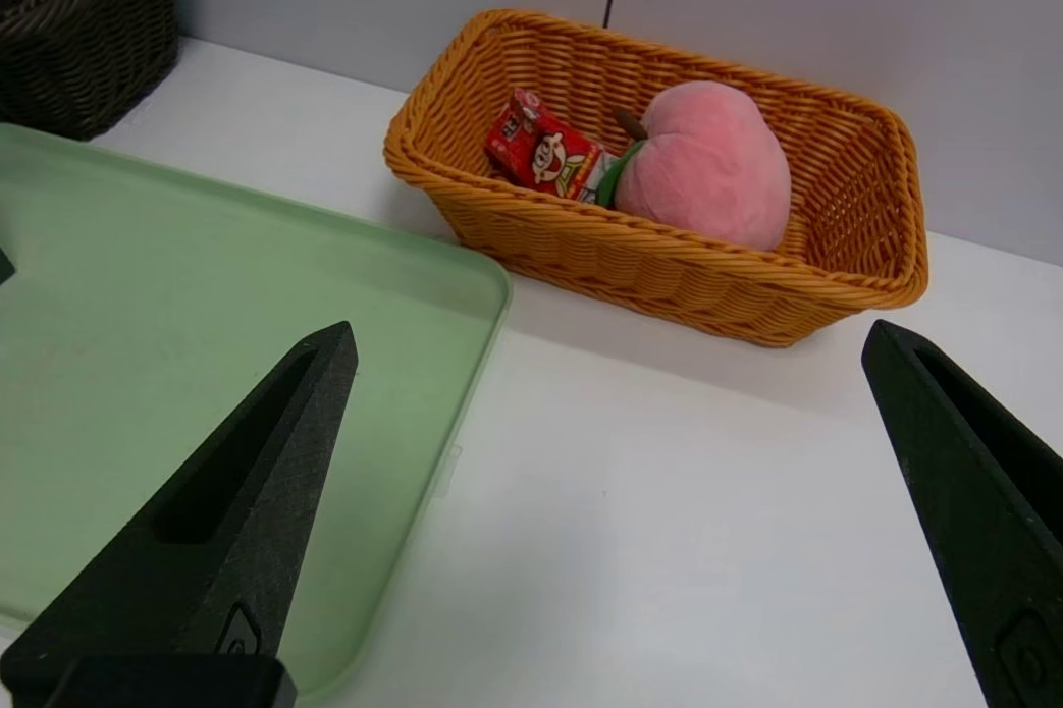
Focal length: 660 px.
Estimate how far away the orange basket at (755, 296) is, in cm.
35.2
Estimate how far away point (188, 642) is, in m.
0.06
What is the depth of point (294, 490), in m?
0.09
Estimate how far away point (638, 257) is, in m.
0.35
